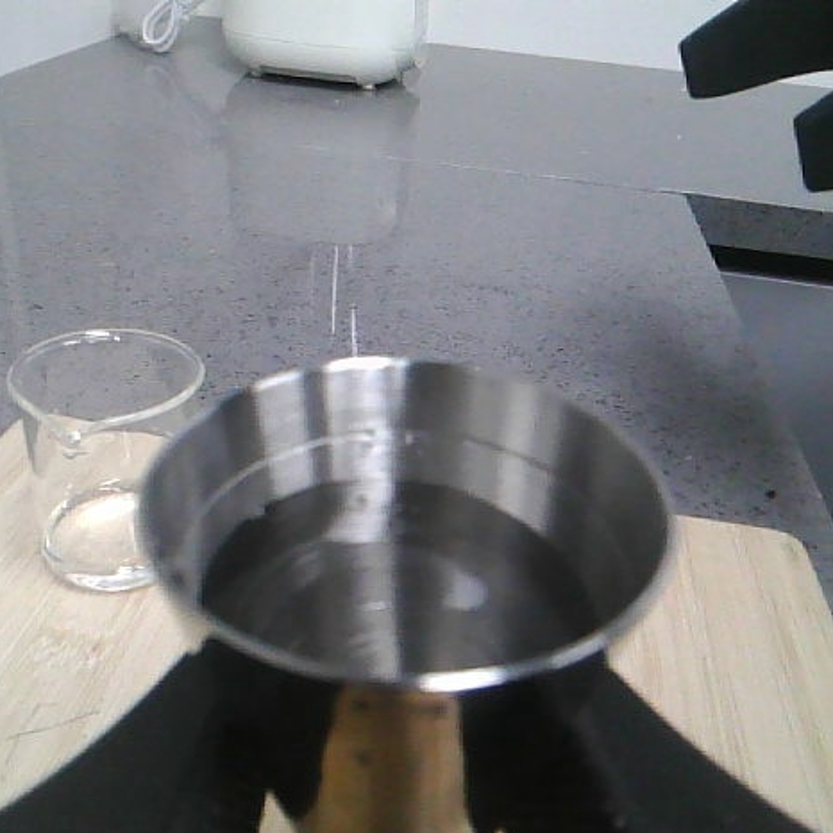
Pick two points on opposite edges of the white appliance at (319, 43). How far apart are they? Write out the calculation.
Real span ≈ 20.6 cm
Edge pixels: (227, 43), (422, 43)
Apparent span = 422 − 227 = 195 px
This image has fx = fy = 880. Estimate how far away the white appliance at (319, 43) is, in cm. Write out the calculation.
Depth = focal length × real span / apparent span = 880 × 20.6 / 195 = 93.0 cm
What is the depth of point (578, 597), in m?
0.094
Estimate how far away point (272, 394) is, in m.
0.094
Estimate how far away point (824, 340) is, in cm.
73.6
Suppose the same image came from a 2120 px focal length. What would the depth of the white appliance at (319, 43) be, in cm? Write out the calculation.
Depth = focal length × real span / apparent span = 2120 × 20.6 / 195 = 224.0 cm
